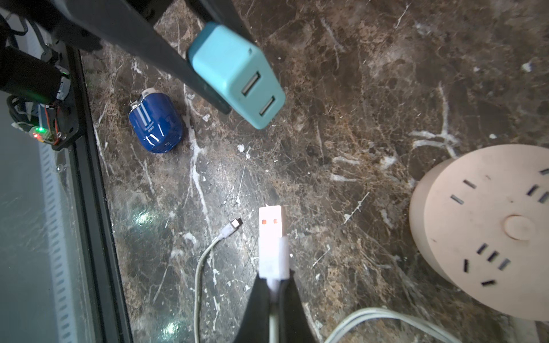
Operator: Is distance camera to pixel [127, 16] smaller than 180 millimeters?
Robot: Yes.
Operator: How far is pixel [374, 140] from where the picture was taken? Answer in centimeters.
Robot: 18 centimeters.
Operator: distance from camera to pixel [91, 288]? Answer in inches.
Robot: 10 inches.
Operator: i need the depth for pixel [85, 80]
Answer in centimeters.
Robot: 33 centimeters.
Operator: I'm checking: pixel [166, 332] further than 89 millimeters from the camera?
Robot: Yes.
